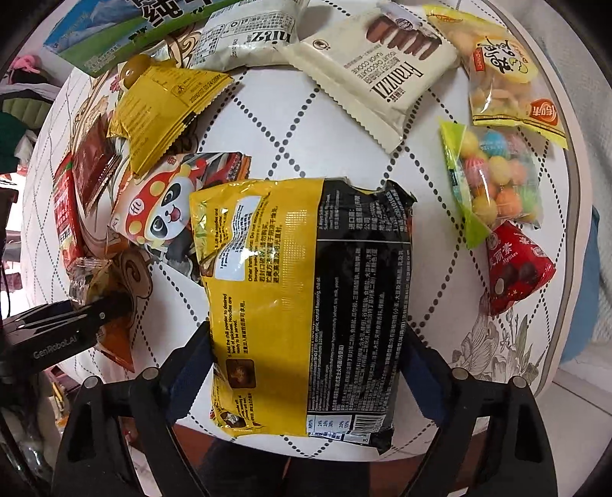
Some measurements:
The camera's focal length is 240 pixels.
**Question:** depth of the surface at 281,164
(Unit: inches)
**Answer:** 5 inches

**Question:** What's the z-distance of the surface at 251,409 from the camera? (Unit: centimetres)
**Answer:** 9 centimetres

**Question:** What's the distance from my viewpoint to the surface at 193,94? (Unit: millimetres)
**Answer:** 119 millimetres

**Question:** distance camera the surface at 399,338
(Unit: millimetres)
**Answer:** 78 millimetres

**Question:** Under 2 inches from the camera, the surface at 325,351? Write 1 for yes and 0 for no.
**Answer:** 0

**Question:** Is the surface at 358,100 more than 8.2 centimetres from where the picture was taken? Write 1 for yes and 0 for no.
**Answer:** 1

